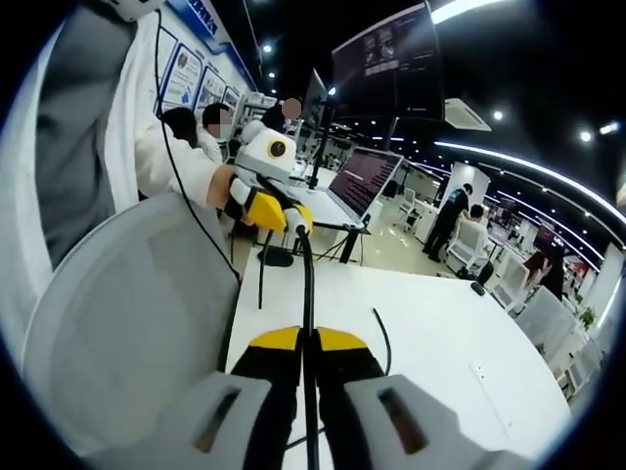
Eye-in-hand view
Q1. The spot at pixel <254, 113> — depth, in centimeters? No need to be exact. Tell me briefly.
A1. Depth: 370 centimetres.

Q2. What's the range from the camera to the spot at pixel <342, 90>, in centimeters? No need to be exact. Tell me briefly.
A2. Maybe 72 centimetres.

Q3. Is the distance from the camera to the spot at pixel <469, 342> greater than the distance to the spot at pixel <256, 111>?
A3. nope

